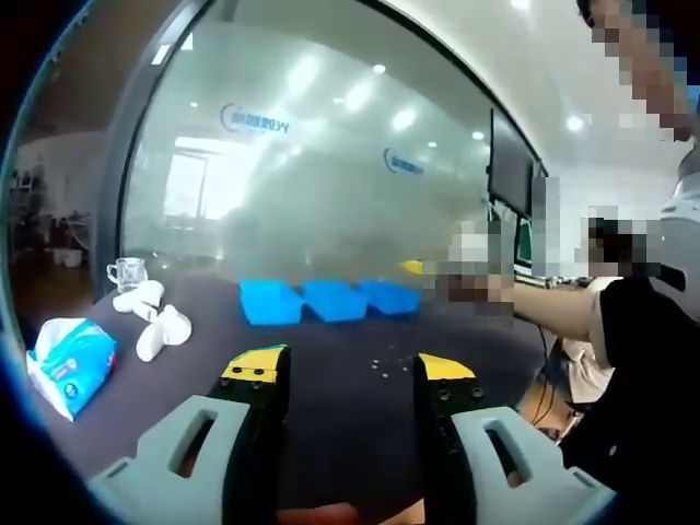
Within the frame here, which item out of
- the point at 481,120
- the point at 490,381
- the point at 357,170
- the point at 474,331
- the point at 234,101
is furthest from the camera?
the point at 481,120

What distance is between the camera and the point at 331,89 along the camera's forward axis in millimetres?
724

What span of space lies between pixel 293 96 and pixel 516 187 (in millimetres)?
1019

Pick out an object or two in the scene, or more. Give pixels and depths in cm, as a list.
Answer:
- dark table (328, 438): 17.8 cm

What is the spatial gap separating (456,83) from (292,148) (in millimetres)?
1255

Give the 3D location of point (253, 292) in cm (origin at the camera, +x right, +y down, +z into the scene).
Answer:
(-25.6, 9.8, 53.3)

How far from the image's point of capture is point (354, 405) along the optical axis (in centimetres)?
23.7

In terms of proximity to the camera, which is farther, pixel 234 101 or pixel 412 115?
pixel 412 115

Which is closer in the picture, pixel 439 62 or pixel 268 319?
pixel 268 319

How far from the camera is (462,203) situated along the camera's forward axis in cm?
125.5

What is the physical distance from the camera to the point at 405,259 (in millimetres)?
1052

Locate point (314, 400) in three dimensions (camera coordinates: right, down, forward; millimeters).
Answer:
(-50, 178, 236)

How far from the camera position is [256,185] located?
65.8cm

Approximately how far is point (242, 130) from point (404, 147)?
2.237 feet

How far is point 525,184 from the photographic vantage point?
944 mm

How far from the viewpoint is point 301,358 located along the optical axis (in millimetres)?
332

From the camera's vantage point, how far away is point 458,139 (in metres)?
1.18

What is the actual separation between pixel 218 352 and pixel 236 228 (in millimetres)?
455
